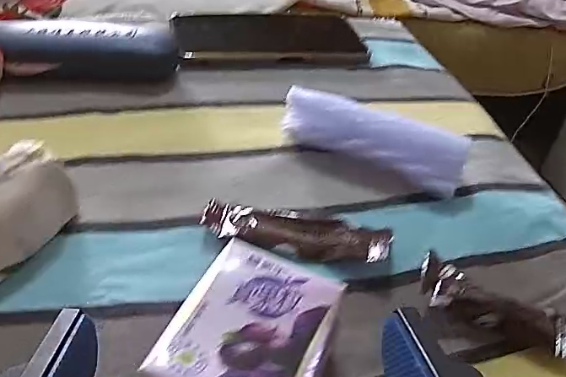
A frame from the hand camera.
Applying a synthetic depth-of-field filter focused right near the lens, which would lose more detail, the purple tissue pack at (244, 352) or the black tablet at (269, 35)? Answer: the black tablet
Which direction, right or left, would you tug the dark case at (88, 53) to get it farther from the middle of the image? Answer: left
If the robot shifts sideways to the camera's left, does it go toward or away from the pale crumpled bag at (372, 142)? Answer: away from
